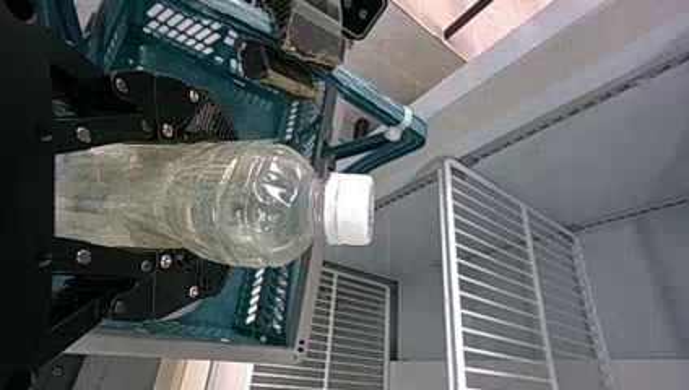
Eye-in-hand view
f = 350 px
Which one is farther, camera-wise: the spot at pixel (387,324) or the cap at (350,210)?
The spot at pixel (387,324) is farther.
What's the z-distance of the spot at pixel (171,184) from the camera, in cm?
I'd say 14.2 cm.
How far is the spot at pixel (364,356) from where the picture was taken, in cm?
77.4 cm or so.
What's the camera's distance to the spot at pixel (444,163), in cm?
40.9 cm or so.
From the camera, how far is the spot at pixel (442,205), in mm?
It's about 390 mm away.
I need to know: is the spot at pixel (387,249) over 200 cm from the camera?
Nope
